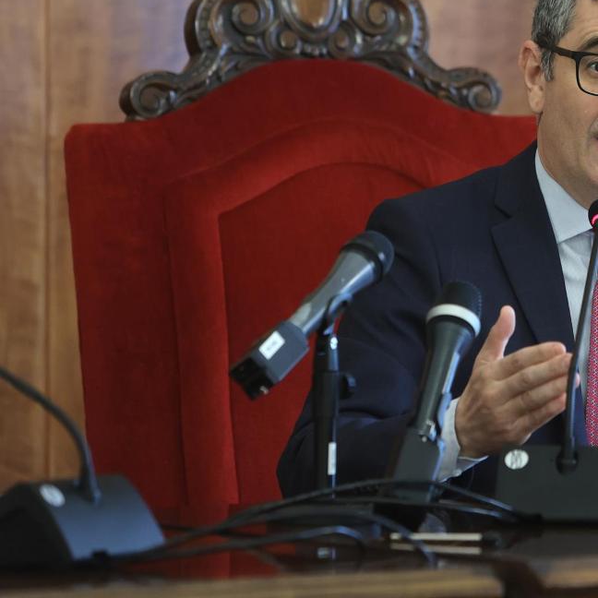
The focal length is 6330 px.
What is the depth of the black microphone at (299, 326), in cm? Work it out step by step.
Edge pixels: (385, 237), (241, 388)
Actual span across the view ≈ 17.4 cm
Span in pixels = √((385 - 241)² + (388 - 237)²) = 209 px
Depth = focal length · actual span / span in pixels = 6330 · 17.4 / 209 = 527.0 cm
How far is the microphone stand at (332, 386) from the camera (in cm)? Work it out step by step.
Edge pixels: (331, 311), (330, 489)
Actual span across the view ≈ 14.9 cm
Span in pixels = √((331 - 330)² + (489 - 311)²) = 178 px
Depth = focal length · actual span / span in pixels = 6330 · 14.9 / 178 = 529.9 cm
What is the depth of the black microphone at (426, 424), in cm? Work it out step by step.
Edge pixels: (462, 282), (415, 498)
Actual span across the view ≈ 18.5 cm
Span in pixels = √((462 - 415)² + (498 - 282)²) = 221 px
Depth = focal length · actual span / span in pixels = 6330 · 18.5 / 221 = 529.9 cm
